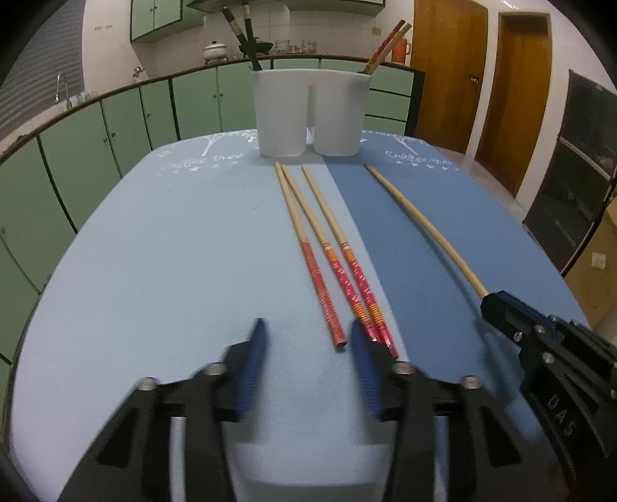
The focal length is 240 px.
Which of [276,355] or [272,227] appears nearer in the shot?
[276,355]

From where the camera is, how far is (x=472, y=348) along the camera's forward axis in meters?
0.115

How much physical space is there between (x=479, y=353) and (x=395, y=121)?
6.646 feet

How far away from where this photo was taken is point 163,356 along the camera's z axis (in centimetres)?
10.8

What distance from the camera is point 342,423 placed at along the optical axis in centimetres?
9.2

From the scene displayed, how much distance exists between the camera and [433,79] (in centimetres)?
162.3

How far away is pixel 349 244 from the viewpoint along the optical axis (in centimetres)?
17.7

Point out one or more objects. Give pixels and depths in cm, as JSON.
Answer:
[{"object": "tablecloth", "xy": [154, 251], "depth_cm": 16.6}]

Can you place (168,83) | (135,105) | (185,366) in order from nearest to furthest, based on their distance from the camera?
(185,366) < (135,105) < (168,83)

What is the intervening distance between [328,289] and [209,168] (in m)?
0.234

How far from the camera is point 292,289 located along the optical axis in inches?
5.74

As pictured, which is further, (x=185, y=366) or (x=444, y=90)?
(x=444, y=90)

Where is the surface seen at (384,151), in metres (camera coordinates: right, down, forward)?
(0.119, -0.173, 0.328)

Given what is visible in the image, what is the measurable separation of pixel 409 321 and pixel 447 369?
0.039m

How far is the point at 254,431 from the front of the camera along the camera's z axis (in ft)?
0.285

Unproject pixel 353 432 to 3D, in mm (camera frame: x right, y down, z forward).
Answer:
(21, 79, 88)

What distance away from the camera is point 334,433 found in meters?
0.088

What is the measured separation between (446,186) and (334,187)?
0.162 metres
